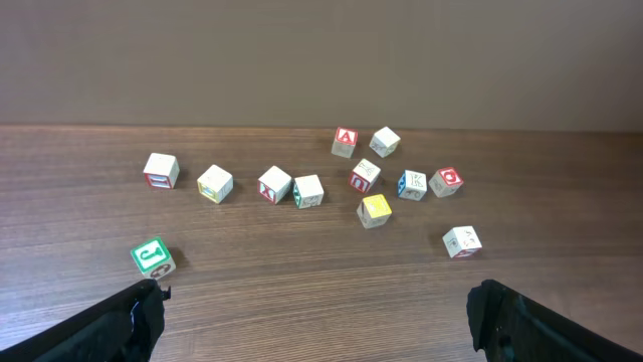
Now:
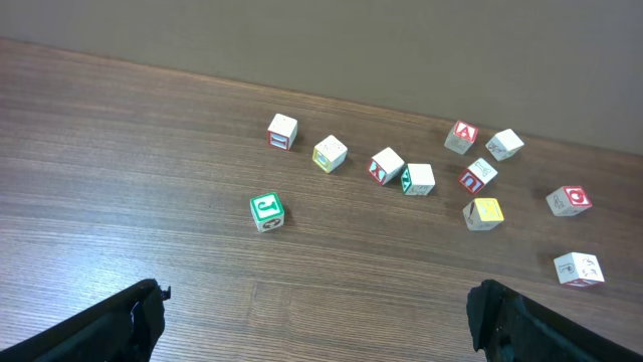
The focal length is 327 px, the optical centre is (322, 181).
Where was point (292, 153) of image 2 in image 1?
[178, 190]
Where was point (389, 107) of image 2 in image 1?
[273, 125]
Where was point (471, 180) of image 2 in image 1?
[359, 181]
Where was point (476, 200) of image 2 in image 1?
[364, 200]
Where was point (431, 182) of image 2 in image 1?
[320, 191]
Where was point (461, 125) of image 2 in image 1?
[341, 131]
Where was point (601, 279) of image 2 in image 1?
[479, 245]
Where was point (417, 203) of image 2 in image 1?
[312, 214]
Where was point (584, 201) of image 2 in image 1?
[456, 180]
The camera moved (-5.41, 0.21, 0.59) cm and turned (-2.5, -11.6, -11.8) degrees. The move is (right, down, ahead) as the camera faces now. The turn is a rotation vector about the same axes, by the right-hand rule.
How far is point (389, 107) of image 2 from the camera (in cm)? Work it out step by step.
Same point in image 1: (273, 125)
Lens distortion: small
Corrected for the turn = (273, 125) rotated by (2.5, 11.6, 11.8) degrees = (353, 109)
Disparity in x = 353 − 389 = -36 px
Pixels from centre = 353 − 322 = 31 px
Depth = (focal length × move right − pixels from centre × move ahead) ÷ disparity = (327 × (-5.41) − 31 × 0.59) ÷ (-36) = (-1769.07 − 18.29) ÷ (-36) = -1787.36 ÷ (-36) = 49.6 cm
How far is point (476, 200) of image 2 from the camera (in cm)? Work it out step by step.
Same point in image 1: (364, 200)
Lens distortion: small
Corrected for the turn = (364, 200) rotated by (2.5, 11.6, 11.8) degrees = (430, 202)
Disparity in x = 430 − 476 = -46 px
Pixels from centre = 430 − 322 = 108 px
Depth = (focal length × move right − pixels from centre × move ahead) ÷ disparity = (327 × (-5.41) − 108 × 0.59) ÷ (-46) = (-1769.07 − 63.72) ÷ (-46) = -1832.79 ÷ (-46) = 39.8 cm
